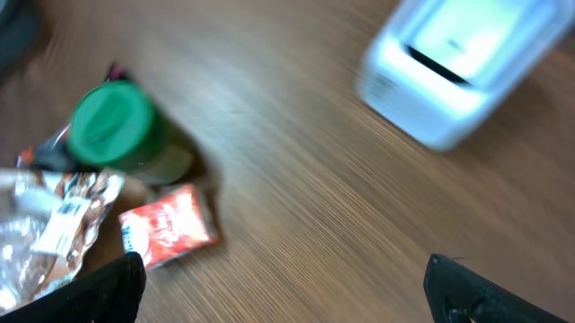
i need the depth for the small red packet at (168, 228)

250 mm

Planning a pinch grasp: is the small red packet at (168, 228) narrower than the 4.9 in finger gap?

yes

